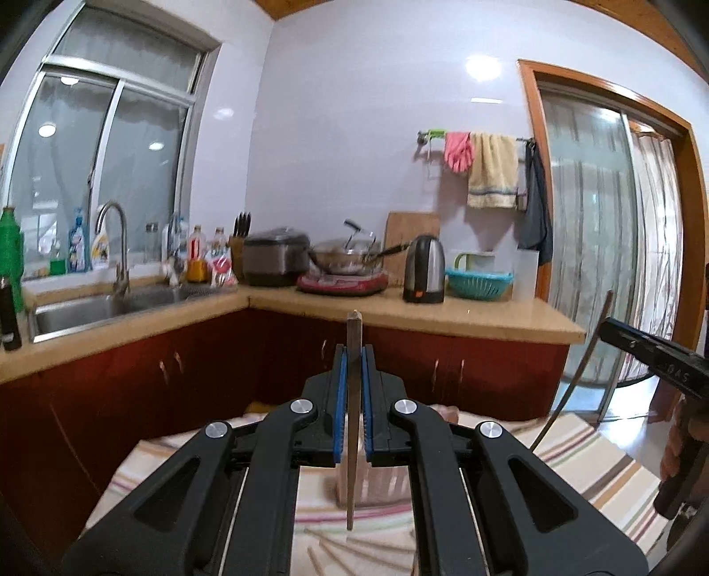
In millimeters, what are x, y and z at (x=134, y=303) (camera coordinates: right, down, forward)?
(-723, 58, 682)

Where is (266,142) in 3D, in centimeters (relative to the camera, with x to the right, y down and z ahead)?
(-57.4, -92.7, 152.6)

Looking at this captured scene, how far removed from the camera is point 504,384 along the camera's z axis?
0.679 meters

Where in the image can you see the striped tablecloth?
(576,448)

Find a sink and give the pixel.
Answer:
[89, 306]

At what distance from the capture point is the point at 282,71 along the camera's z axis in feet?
4.658

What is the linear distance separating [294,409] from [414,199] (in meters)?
1.298

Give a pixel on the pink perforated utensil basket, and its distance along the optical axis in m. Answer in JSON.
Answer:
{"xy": [381, 481], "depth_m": 0.302}

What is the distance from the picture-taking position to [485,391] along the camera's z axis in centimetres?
70.0

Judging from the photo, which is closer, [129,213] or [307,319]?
[307,319]

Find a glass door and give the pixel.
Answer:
(598, 248)

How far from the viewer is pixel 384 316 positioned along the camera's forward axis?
773 mm

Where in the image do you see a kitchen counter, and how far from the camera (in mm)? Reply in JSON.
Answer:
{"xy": [443, 315], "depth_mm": 762}

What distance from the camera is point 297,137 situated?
144.1 cm

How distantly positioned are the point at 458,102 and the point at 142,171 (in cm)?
169.8

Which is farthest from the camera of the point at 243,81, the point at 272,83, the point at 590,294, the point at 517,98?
the point at 272,83

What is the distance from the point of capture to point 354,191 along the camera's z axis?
135.8 cm

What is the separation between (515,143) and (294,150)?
120.1cm

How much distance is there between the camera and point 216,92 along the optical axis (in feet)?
3.885

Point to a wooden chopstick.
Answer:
(353, 426)

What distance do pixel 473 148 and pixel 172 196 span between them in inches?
62.67

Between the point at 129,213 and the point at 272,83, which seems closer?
the point at 129,213

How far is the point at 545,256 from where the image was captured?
3.179ft
